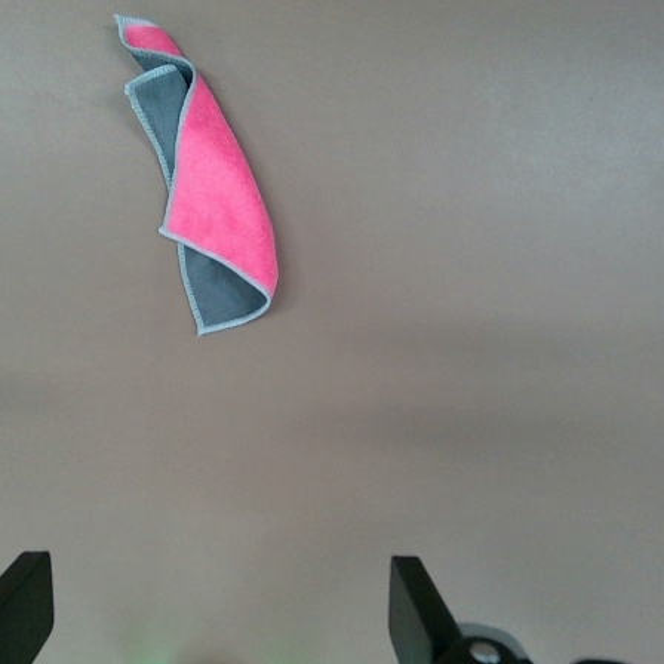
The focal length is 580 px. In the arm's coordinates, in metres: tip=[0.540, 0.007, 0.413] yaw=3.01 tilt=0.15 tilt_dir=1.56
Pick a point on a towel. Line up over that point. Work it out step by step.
Towel: pixel (217, 221)
Going straight down, the gripper lands at: (241, 309)
Gap right in the image ≈ -0.020 m
Gap up in the image ≈ 0.083 m
Image right, in the arm's axes = (cos(yaw), sin(yaw)) = (cos(3.01), sin(3.01)) = (-0.991, 0.131)
Image up, in the arm's axes = (-sin(yaw), cos(yaw)) = (-0.131, -0.991)
Move = gap right × image right + gap up × image up = -0.020 × (-0.991, 0.131) + 0.083 × (-0.131, -0.991) = (0.009, -0.085) m
Target = tip + move = (0.540, 0.007) + (0.009, -0.085) = (0.549, -0.078) m
Length of the move = √(0.009² + (-0.085)²) = 0.085 m
Lined up to begin with (within 0.02 m)? 0.085 ≥ 0.02, so no
